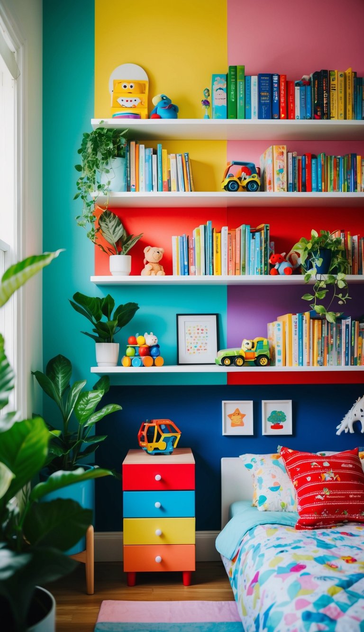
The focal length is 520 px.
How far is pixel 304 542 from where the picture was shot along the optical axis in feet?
6.91

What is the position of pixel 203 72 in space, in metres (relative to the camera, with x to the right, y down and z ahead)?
(0.12, -1.42, 3.00)

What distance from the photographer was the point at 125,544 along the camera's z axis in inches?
102

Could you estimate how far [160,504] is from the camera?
259cm

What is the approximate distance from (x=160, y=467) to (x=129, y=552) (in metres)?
0.44

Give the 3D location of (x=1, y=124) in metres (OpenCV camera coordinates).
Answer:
(-0.86, -0.91, 2.46)

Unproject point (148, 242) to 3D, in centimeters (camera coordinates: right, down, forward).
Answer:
(-19, -43, 301)

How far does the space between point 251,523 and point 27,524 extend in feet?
4.65

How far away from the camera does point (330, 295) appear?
303cm

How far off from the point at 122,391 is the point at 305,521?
122cm

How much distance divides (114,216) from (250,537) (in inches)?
69.4

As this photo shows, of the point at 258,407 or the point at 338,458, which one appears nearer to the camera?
the point at 338,458

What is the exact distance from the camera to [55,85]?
117 inches

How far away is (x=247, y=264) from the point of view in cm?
279

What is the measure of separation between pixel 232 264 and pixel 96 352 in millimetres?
884

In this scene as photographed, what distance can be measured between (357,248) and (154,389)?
1396mm

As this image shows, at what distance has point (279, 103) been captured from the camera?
2818 mm

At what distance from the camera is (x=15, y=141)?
2473 millimetres

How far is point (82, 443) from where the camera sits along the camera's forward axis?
286 cm

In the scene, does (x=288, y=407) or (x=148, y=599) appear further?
(x=288, y=407)

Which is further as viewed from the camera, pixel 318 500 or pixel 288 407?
pixel 288 407
